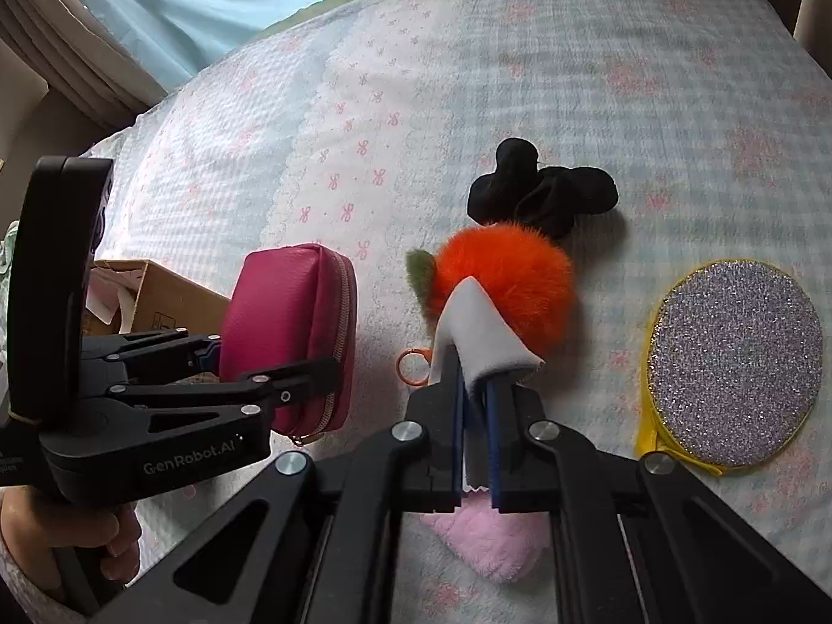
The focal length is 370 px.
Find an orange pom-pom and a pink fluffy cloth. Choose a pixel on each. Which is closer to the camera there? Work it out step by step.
Orange pom-pom: pixel (525, 274), depth ≈ 15.8 cm
Pink fluffy cloth: pixel (501, 548), depth ≈ 12.5 cm
Comparison: 12.5 < 15.8
Answer: pink fluffy cloth
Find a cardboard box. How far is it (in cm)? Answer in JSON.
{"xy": [167, 299], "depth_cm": 21.0}
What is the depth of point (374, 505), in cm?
5.3
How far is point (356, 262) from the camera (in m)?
0.255
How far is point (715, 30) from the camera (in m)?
0.235
